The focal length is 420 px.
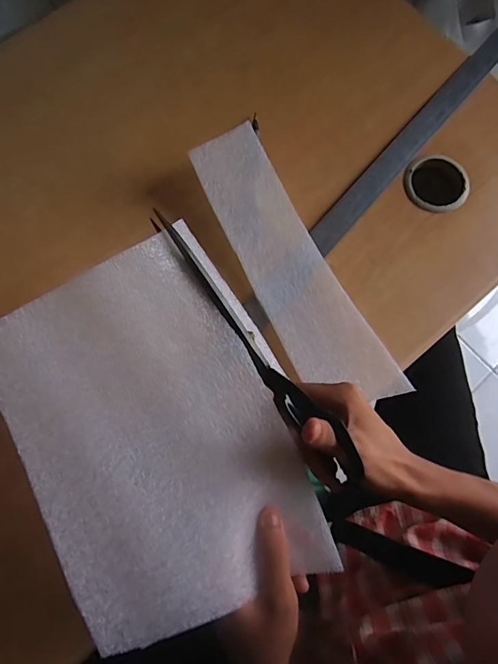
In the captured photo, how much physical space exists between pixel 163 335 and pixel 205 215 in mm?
165

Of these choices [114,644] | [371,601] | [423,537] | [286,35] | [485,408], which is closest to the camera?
[114,644]

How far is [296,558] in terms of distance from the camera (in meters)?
0.313

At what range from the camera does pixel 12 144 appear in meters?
0.454

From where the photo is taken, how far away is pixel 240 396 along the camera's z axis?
1.031 ft

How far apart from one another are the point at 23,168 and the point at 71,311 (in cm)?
25.6

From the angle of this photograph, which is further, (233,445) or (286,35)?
(286,35)

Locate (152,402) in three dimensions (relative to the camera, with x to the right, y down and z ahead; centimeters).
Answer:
(-7.0, 5.0, 30.2)

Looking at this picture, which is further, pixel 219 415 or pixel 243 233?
pixel 243 233

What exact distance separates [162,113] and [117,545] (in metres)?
0.429

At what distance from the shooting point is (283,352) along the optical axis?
1.304 feet

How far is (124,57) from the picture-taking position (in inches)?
18.64

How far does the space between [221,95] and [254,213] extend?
0.521 feet

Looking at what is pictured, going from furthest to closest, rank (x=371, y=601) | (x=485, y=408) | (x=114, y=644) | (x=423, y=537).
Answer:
1. (x=485, y=408)
2. (x=423, y=537)
3. (x=371, y=601)
4. (x=114, y=644)

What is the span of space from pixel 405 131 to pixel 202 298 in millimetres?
317

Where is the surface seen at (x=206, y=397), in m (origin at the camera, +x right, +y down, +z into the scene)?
(-0.032, 0.048, 0.310)

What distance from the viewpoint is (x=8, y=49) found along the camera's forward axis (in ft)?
1.535

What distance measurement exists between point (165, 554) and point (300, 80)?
0.490 m

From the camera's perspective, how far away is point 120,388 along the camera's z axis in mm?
299

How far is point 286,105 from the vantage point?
46.8cm

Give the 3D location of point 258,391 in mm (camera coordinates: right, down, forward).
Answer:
(7, 44, 316)

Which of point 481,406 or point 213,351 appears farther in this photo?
point 481,406

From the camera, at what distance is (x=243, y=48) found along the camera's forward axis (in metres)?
0.477
